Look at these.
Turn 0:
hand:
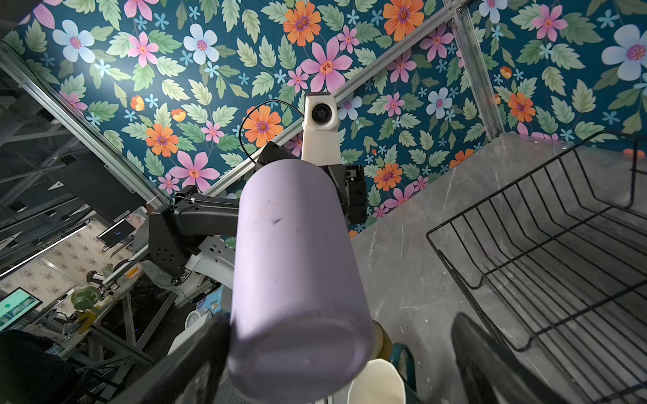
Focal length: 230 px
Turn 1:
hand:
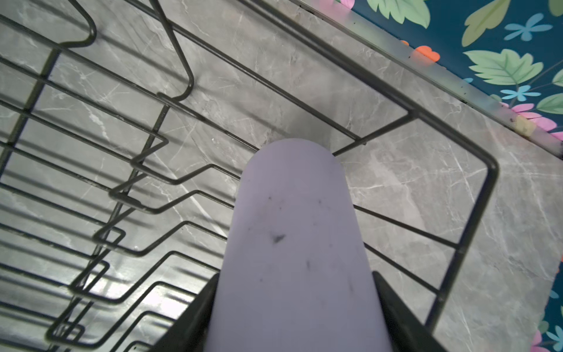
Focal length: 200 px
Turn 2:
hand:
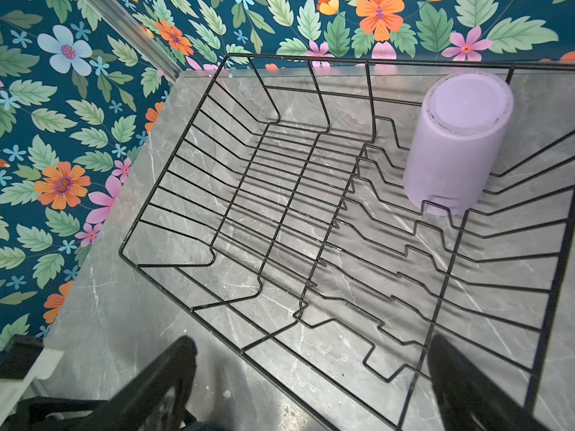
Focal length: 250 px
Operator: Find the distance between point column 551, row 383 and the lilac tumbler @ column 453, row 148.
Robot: 23.5 cm.
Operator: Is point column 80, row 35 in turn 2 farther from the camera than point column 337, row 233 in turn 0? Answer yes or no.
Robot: Yes.
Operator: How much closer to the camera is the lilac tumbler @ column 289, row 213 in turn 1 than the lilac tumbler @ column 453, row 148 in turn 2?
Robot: 9.8 cm.
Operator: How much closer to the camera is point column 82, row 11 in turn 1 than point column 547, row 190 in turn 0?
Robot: 33.4 cm.
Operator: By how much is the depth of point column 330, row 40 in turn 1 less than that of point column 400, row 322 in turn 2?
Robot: 8.2 cm.
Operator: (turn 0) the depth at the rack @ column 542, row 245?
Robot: 41.3 cm.
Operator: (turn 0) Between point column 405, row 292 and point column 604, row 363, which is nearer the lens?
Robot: Point column 604, row 363.
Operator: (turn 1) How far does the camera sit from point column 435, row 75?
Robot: 24.8 cm.
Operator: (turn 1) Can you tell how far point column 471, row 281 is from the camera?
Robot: 25.7 cm.
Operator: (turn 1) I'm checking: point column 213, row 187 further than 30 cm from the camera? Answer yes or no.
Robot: No.
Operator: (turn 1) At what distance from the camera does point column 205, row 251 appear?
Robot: 19.0 cm.
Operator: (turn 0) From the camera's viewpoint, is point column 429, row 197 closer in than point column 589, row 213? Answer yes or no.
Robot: No.
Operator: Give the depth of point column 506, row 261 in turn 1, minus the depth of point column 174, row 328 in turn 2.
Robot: -16.9 cm.
